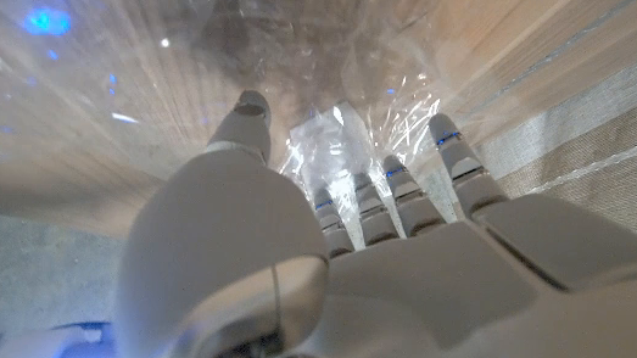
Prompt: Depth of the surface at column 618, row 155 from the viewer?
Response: 0.390 m

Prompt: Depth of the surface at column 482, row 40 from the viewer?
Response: 0.179 m

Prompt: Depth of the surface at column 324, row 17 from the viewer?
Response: 0.123 m

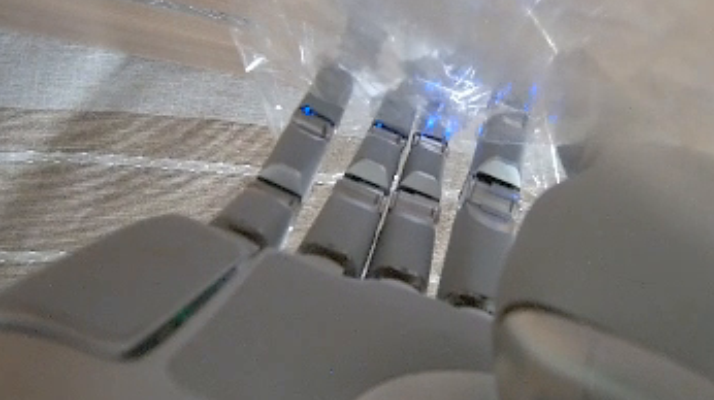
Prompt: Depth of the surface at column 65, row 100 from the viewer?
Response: 0.555 m

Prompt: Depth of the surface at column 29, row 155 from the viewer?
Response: 0.561 m

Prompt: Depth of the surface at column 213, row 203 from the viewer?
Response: 0.575 m

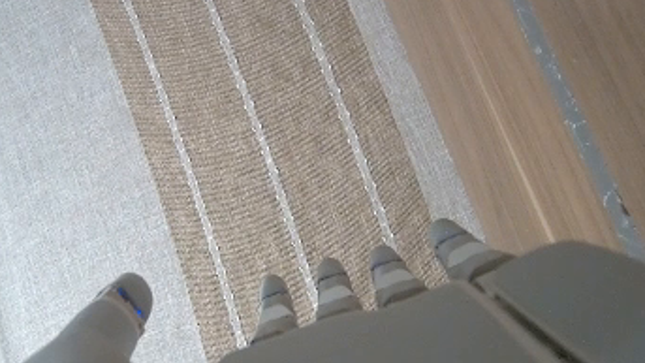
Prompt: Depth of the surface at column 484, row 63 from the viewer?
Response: 0.352 m

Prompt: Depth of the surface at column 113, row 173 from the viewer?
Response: 0.532 m

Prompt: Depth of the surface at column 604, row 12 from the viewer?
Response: 0.219 m

